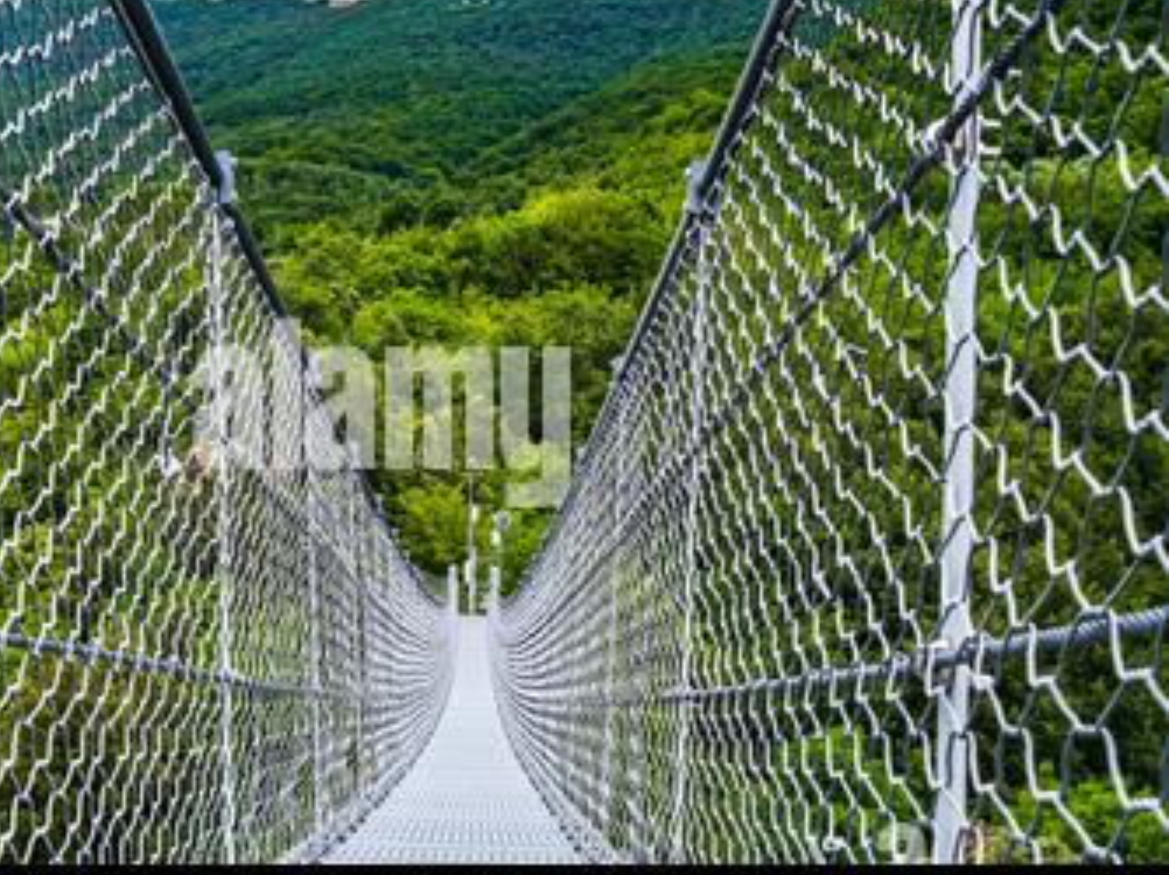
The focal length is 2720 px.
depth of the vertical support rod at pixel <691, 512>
462cm
